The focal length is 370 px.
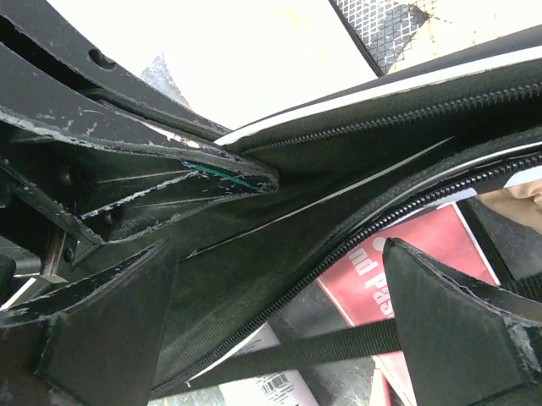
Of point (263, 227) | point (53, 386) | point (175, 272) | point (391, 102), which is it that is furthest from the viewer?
point (263, 227)

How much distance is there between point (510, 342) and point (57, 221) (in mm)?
145

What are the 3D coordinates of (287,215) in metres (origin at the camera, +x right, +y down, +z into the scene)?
(0.008, 0.006, 0.170)

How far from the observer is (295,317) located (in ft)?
1.186

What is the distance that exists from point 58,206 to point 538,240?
1.099 feet

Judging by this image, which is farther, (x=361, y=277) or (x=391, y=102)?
(x=361, y=277)

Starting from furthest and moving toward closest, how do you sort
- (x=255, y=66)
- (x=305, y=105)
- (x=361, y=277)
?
(x=255, y=66) → (x=361, y=277) → (x=305, y=105)

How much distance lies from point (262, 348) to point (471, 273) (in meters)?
0.189

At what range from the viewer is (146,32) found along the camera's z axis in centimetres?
64.6

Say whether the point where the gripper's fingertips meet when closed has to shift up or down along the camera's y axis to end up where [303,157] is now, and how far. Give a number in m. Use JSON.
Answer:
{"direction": "up", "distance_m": 0.036}

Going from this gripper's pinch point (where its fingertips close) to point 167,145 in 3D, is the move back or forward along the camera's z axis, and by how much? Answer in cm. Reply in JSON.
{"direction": "back", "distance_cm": 2.0}

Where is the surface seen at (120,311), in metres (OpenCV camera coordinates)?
(-0.039, 0.029, 0.097)

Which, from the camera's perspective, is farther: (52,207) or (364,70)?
(364,70)

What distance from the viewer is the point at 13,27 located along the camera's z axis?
105mm

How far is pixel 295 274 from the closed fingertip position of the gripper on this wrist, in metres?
0.013

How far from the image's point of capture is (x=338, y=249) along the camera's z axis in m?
0.141

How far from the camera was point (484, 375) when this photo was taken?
7.3 centimetres

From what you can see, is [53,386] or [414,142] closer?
[53,386]

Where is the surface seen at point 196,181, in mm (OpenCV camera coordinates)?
(-31, -9, 152)

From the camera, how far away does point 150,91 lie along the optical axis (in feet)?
0.449

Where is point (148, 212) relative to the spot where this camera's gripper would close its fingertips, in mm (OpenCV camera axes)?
(-57, -13, 13)

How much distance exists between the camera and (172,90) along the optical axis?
1.770 ft

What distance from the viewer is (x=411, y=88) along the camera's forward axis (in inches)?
3.85

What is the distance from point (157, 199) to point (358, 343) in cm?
22.2

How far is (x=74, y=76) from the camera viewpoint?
11.8cm

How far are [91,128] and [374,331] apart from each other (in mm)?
260

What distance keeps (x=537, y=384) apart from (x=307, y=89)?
0.382 metres
